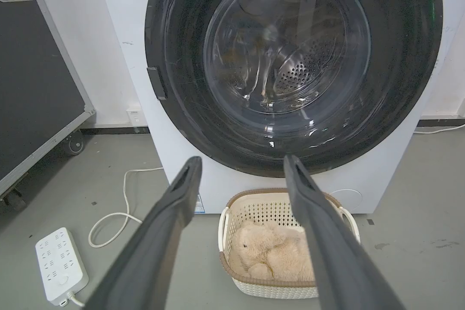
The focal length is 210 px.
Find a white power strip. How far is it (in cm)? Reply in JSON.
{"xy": [59, 265], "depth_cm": 57.1}
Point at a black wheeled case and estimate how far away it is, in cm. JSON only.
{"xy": [22, 86], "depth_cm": 73.4}
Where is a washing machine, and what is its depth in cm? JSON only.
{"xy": [177, 146], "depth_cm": 51.3}
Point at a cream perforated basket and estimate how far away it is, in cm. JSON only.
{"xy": [276, 291], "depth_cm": 43.0}
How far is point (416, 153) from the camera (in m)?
0.901
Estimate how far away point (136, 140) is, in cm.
112.6
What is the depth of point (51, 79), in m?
0.852
